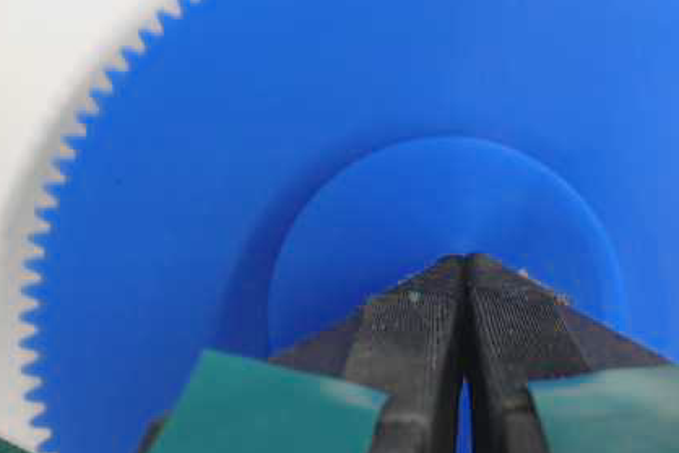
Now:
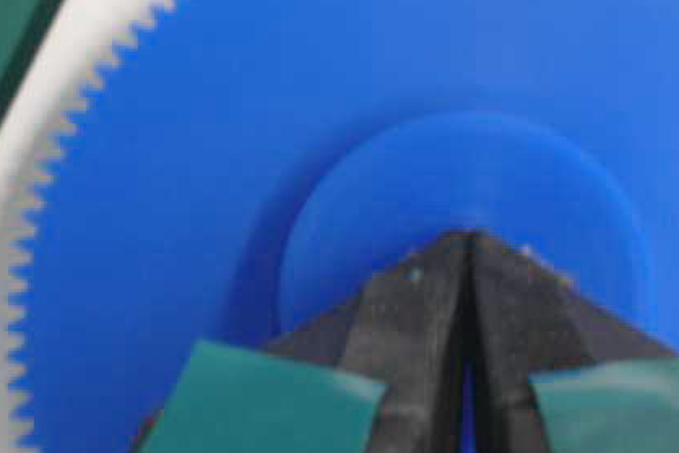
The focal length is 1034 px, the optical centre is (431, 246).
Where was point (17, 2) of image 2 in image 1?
out of view
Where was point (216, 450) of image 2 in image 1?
on the gripper
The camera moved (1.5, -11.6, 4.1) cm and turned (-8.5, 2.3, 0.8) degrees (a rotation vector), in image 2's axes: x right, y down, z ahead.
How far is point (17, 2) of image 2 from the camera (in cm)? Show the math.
Match in image 1: out of view, so can't triangulate
Depth ≈ 13.5 cm
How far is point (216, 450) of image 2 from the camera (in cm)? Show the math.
Match in image 1: it moves with the camera, so can't triangulate
Depth ≈ 7.4 cm
